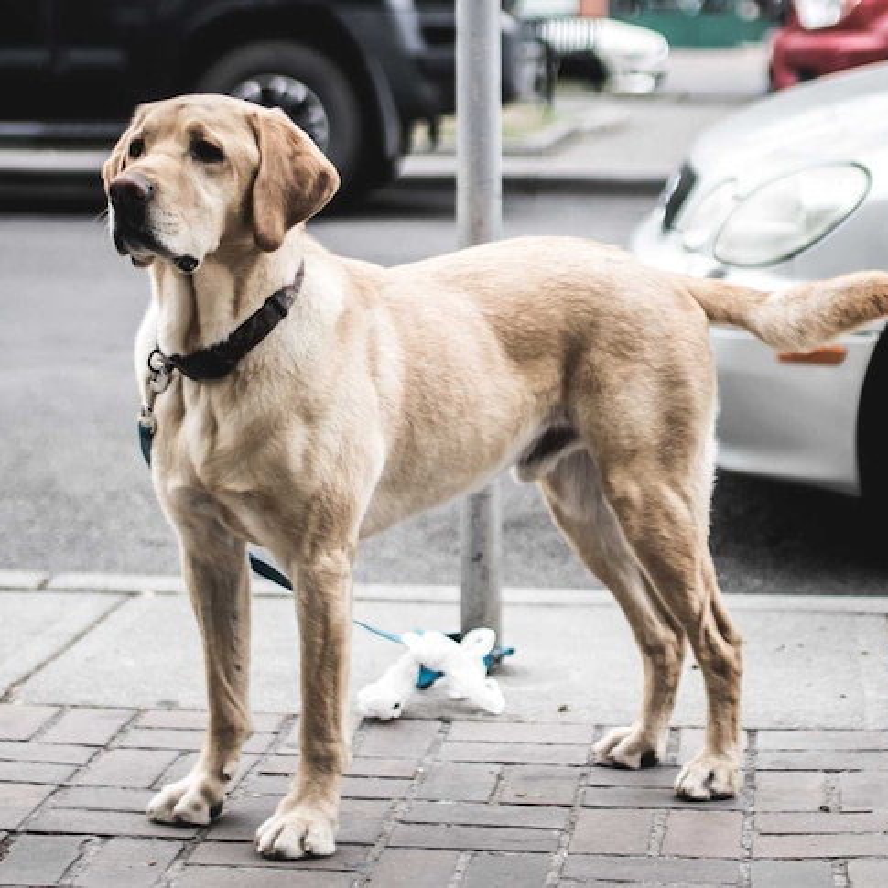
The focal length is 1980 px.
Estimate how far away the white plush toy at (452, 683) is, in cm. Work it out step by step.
Edge pixels: (357, 698), (503, 692)
True span ≈ 33.0 cm
Span in the image = √((503 - 357)² + (698 - 692)²) = 146 px
Distance from the camera = focal length · true span / span in the image = 1980 · 33.0 / 146 = 447.5 cm
